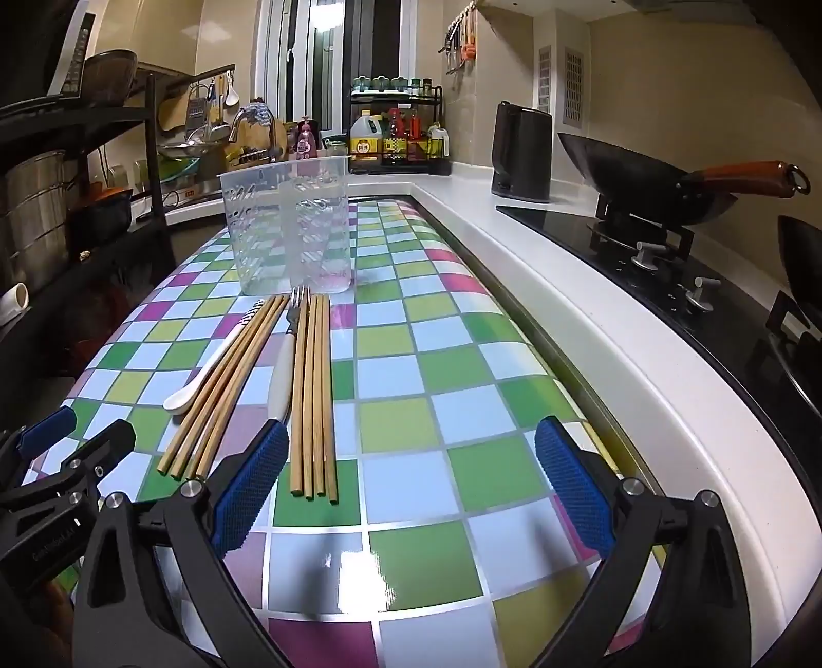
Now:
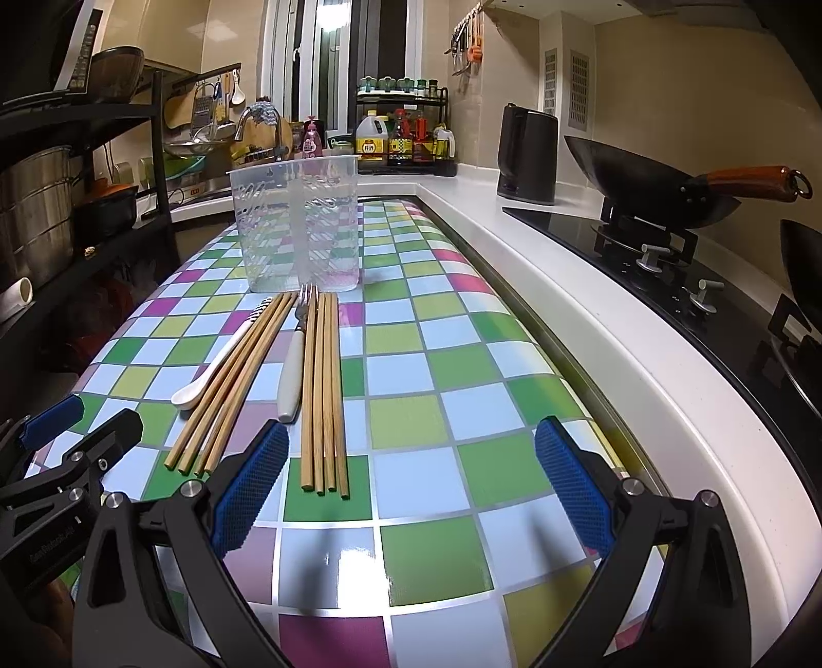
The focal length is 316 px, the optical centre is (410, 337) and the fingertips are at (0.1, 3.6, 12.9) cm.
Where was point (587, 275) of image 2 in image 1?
[582, 274]
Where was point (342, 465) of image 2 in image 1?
[331, 470]
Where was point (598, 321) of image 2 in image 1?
[591, 321]
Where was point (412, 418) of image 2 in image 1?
[402, 422]
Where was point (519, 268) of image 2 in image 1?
[512, 267]
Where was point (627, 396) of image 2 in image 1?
[620, 397]
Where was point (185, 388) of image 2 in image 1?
[177, 392]
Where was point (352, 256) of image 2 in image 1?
[344, 257]
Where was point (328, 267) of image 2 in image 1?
[320, 269]
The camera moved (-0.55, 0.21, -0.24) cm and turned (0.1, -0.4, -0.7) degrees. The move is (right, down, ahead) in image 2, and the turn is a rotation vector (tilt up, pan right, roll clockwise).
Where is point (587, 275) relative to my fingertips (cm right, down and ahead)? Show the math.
Same point in image 1: (582, 274)
Lens distortion: too large to triangulate
Depth by eye ≈ 28.9 cm
Right of the camera ≈ 18.6 cm
Down from the camera ≈ -6.4 cm
From the fingertips = (right, down, depth) − fingertips = (18.6, -6.4, 28.9) − (0.1, 3.6, 12.9) = (18.5, -10.0, 16.0) cm
Between the fingers? no
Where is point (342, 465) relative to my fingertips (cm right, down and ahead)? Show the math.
Same point in image 1: (331, 470)
Lens distortion: too large to triangulate
Depth by eye ≈ 16.6 cm
Right of the camera ≈ -3.9 cm
Down from the camera ≈ 7.3 cm
From the fingertips = (right, down, depth) − fingertips = (-3.9, 7.3, 16.6) − (0.1, 3.6, 12.9) = (-4.0, 3.7, 3.7) cm
Between the fingers? no
